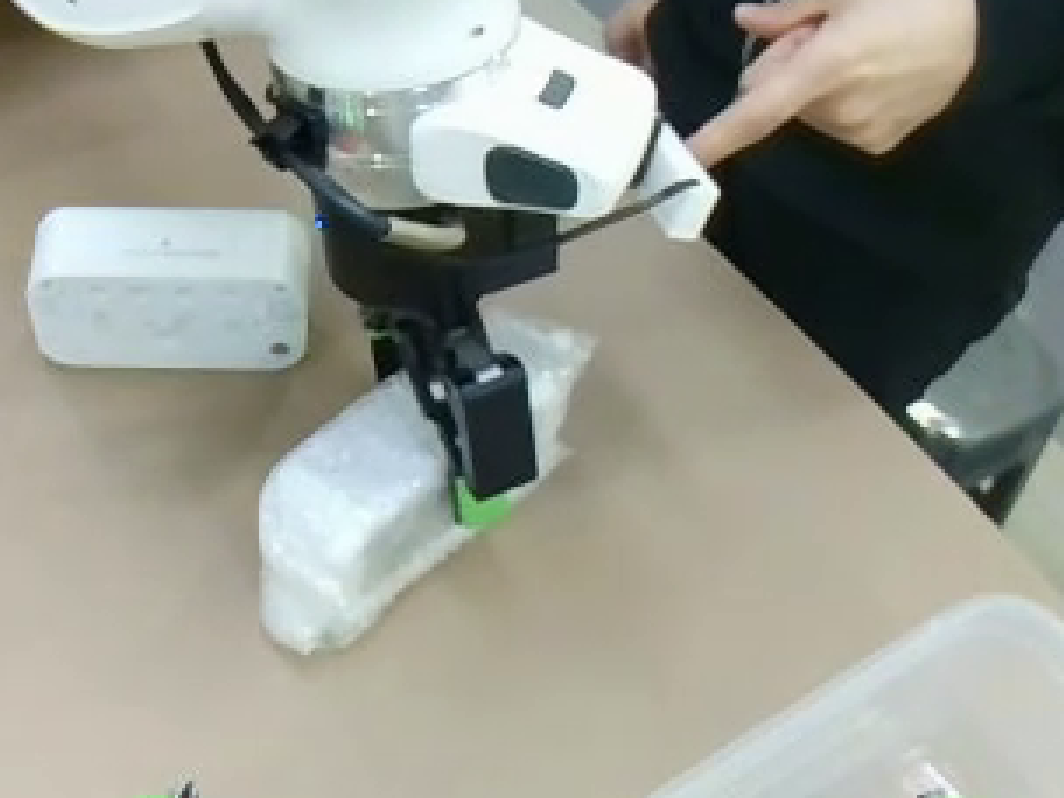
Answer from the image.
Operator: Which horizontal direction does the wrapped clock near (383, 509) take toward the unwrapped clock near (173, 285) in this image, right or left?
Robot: left
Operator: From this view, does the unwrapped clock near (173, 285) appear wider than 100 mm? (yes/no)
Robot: No
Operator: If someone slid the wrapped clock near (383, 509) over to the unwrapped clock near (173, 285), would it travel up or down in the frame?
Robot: up
